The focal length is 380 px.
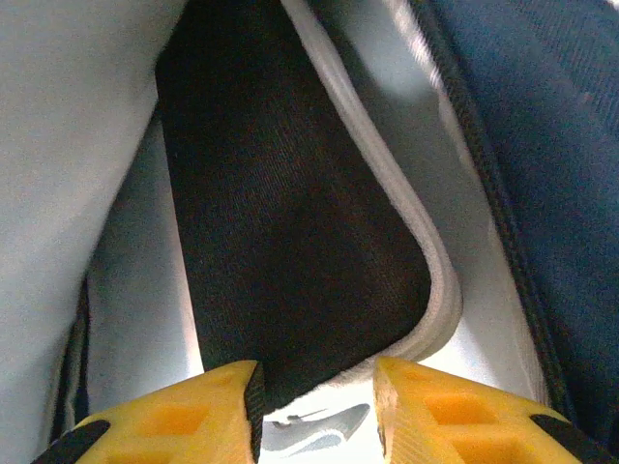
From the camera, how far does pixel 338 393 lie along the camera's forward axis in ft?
0.313

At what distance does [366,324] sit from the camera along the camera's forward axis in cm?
9.3

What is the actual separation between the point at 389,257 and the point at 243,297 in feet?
0.142

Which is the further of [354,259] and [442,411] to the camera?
[354,259]

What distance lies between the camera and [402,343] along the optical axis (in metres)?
0.091

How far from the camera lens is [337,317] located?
9.7 centimetres

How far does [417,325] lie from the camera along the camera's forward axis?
3.60 inches

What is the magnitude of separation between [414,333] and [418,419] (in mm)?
30

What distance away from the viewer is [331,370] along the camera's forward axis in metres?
0.094

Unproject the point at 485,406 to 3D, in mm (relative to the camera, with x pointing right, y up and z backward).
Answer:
(31, -32, -68)

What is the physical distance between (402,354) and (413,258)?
0.078 feet

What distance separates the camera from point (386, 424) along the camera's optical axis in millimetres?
80

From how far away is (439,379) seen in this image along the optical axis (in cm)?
7.6

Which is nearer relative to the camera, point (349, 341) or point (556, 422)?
point (556, 422)

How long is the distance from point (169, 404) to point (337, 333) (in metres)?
0.043

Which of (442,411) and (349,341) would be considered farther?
(349,341)

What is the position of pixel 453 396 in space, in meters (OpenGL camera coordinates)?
(0.027, -0.031, -0.071)
